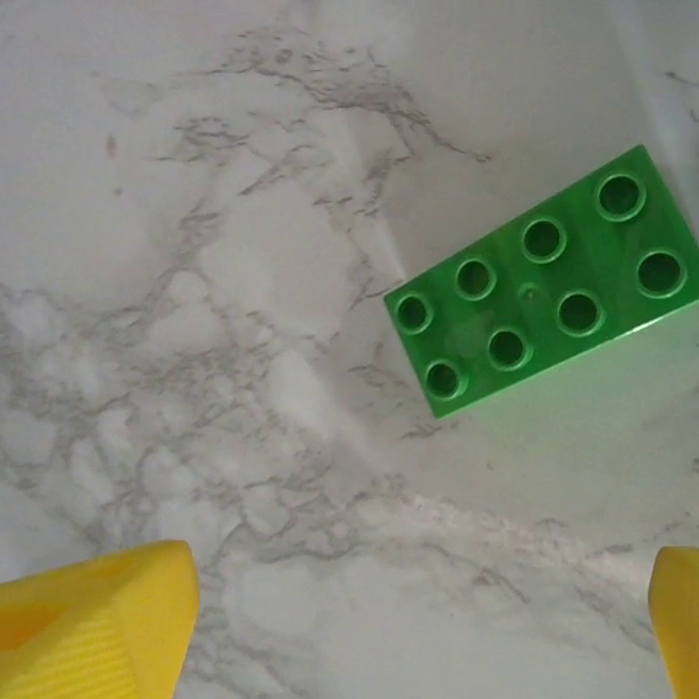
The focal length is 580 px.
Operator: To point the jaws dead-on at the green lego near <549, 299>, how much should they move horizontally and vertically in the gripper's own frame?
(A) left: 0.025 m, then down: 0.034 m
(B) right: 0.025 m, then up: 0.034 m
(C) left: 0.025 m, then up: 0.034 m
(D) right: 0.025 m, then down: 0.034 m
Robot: (B) right: 0.025 m, then up: 0.034 m
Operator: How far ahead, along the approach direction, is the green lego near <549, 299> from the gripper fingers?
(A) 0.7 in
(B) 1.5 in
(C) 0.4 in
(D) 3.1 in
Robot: (B) 1.5 in
